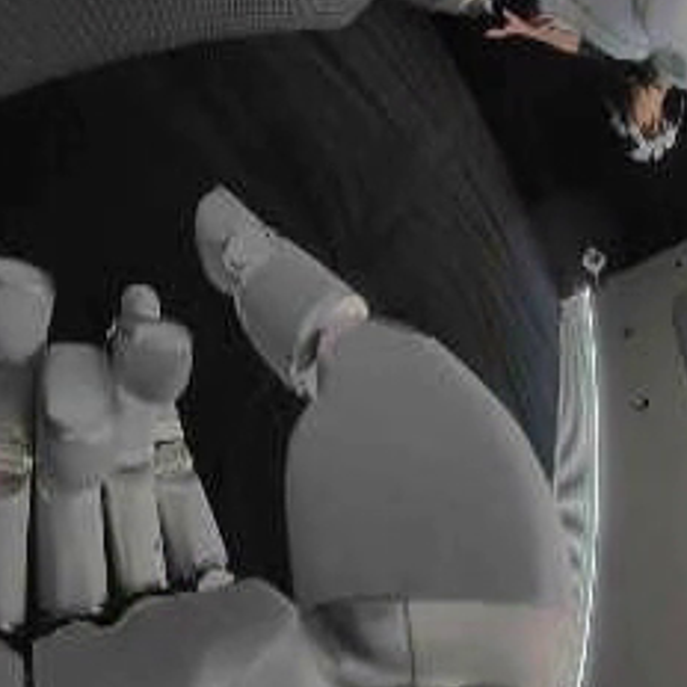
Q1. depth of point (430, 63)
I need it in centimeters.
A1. 232.9 centimeters or so.

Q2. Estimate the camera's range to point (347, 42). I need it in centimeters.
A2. About 157.8 centimeters.

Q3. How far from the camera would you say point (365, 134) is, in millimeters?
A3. It's about 1443 millimeters away.

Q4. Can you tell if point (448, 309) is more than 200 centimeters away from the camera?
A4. No

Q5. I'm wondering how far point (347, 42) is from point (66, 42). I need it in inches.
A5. Roughly 63.5 inches in a straight line.

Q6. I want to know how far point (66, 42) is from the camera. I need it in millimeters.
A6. Point (66, 42) sits about 227 millimeters away.

